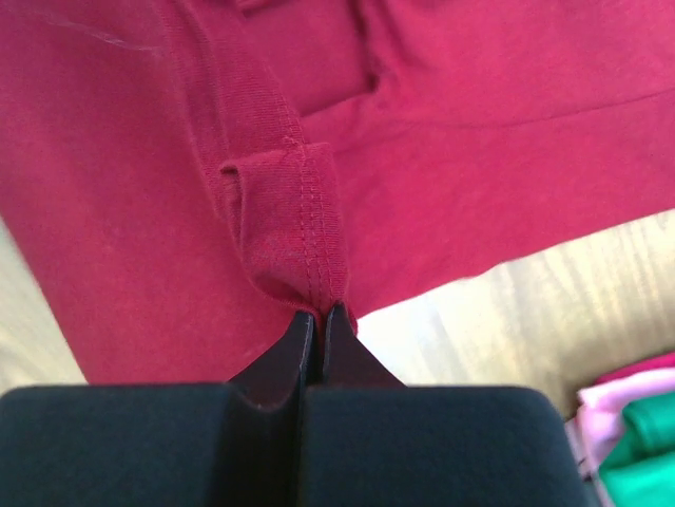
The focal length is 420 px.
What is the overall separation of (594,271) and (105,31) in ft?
0.98

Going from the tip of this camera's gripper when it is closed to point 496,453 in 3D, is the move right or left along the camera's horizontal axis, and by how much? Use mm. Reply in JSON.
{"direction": "right", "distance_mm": 18}

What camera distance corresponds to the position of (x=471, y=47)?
0.689ft

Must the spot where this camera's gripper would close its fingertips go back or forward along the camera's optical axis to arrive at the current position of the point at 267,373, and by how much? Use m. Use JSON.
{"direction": "back", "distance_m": 0.064}

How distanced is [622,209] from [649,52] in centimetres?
8.9

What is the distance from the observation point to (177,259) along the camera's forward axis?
0.676 ft

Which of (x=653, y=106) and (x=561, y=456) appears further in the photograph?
(x=653, y=106)

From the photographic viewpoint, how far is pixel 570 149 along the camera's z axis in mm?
232

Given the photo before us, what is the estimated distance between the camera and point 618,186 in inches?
9.61

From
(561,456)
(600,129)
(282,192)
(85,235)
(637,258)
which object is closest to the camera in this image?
(561,456)

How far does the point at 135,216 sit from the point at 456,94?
0.567 ft

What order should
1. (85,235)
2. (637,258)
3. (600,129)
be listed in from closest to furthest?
1. (85,235)
2. (600,129)
3. (637,258)

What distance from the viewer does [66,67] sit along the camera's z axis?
0.18 m

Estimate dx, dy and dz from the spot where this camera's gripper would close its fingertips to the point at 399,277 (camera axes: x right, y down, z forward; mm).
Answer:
(40, -7, 88)

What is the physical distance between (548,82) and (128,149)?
0.22 meters

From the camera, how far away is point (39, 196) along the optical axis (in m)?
0.19

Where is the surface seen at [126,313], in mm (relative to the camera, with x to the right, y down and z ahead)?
(-108, 29, 207)

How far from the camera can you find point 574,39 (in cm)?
21.9

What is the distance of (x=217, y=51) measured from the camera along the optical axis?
0.16 meters

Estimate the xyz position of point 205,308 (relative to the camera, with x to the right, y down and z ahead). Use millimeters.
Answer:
(-69, 27, 211)

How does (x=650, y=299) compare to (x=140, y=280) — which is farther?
(x=650, y=299)

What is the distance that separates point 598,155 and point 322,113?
0.529 ft

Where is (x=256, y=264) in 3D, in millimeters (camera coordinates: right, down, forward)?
(-27, 3, 136)

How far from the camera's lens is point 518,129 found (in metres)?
0.22

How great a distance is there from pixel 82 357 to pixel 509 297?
0.798ft

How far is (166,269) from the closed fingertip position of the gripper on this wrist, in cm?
10.0

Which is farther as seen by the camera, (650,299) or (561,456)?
(650,299)
